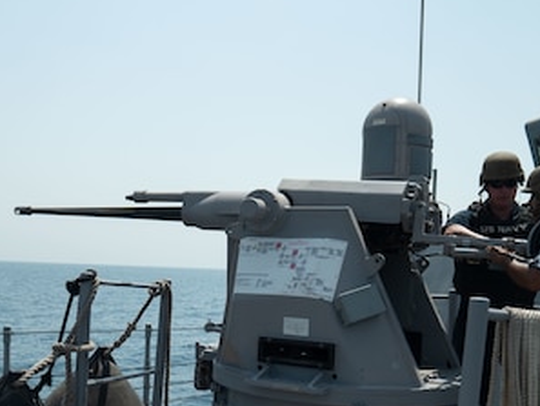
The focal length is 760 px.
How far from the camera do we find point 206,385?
4388 mm

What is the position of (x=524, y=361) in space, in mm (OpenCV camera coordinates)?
(905, 573, 2805)

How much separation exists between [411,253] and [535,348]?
1.60 m

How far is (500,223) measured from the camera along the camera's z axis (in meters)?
5.21

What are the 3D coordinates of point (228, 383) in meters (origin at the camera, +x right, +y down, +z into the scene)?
(-0.21, 0.91, 3.79)

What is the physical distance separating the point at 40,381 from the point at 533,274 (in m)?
2.63

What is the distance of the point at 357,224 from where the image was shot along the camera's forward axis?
3783 millimetres

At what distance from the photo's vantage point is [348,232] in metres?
3.70

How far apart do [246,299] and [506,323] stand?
1359mm

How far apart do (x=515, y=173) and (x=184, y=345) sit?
3131 cm

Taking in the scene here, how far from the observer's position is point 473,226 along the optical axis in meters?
5.28

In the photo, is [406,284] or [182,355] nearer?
[406,284]

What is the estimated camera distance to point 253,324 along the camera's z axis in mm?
3782

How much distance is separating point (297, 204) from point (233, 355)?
2.74 feet

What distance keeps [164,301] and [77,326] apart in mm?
817

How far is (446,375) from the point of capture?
13.0ft

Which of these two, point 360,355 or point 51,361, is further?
point 51,361

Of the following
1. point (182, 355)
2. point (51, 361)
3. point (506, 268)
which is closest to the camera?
point (506, 268)

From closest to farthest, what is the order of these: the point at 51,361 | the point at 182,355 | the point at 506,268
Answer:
the point at 506,268 < the point at 51,361 < the point at 182,355

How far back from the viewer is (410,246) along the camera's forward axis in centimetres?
427

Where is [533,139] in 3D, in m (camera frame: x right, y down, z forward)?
(3.13, -0.73, 9.70)

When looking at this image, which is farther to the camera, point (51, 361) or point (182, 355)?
point (182, 355)

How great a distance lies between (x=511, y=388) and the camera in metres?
2.82
